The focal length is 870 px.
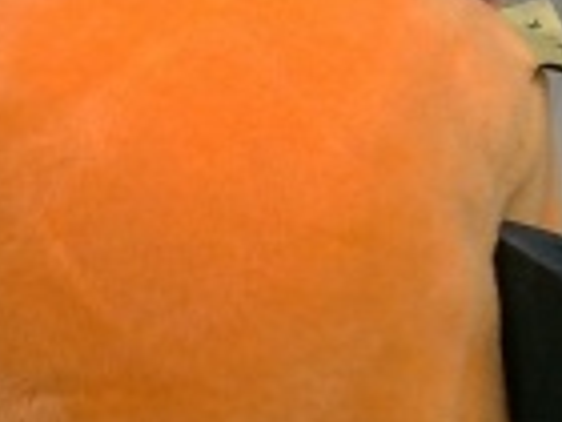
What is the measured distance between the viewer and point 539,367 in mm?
87

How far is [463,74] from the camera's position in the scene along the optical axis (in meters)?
0.092

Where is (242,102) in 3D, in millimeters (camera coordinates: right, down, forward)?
(-4, -10, 81)

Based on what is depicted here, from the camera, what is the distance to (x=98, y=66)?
8.1 centimetres

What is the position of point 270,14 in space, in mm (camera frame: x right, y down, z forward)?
(-1, -19, 85)

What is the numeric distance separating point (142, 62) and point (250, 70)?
0.40 inches

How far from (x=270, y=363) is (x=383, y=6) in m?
0.038

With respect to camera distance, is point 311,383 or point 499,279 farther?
point 499,279

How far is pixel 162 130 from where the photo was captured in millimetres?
78

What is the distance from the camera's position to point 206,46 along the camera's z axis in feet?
0.271

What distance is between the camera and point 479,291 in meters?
0.089

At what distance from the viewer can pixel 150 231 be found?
7.5cm

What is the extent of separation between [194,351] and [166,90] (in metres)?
0.024

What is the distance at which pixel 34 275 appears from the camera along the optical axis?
0.074 metres

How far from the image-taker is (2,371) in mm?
73

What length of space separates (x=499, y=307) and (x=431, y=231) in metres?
0.014

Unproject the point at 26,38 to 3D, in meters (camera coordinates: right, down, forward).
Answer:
(-0.025, -0.017, 0.083)
